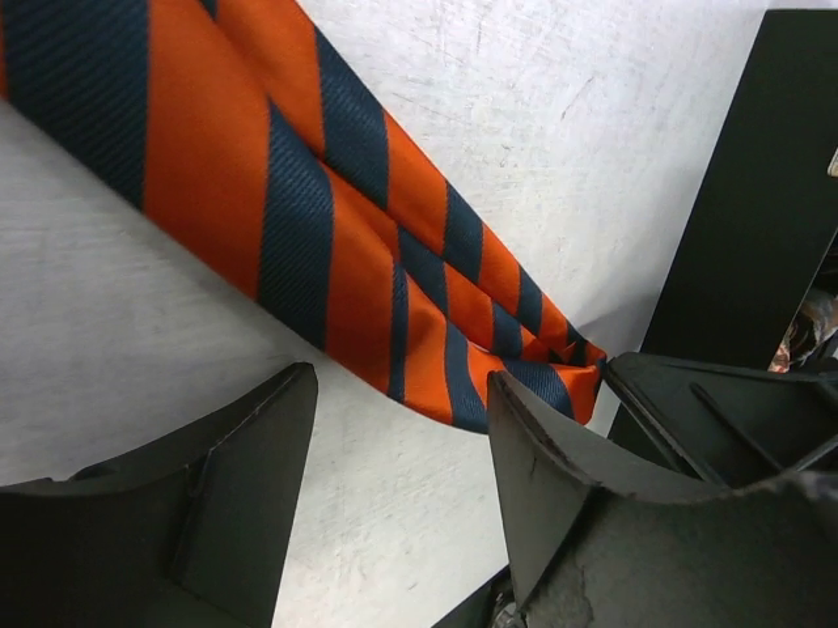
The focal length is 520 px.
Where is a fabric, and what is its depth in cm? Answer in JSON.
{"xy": [216, 111], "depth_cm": 9.6}
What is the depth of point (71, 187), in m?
0.094
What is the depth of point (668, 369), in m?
0.240
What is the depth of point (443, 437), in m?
0.226
